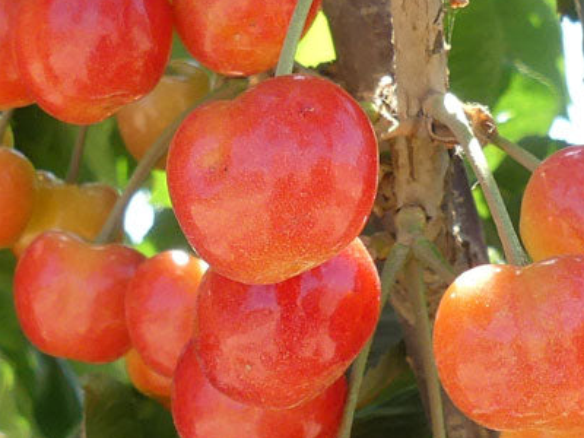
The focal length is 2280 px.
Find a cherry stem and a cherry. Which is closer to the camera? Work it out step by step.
Cherry stem: pixel (431, 387), depth ~ 28.4 cm
Cherry: pixel (273, 177), depth ~ 23.7 cm
Compare the depths: 23.7 < 28.4
Answer: cherry
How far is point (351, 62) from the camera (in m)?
0.31
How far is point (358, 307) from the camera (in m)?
0.26
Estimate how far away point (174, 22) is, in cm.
29.0
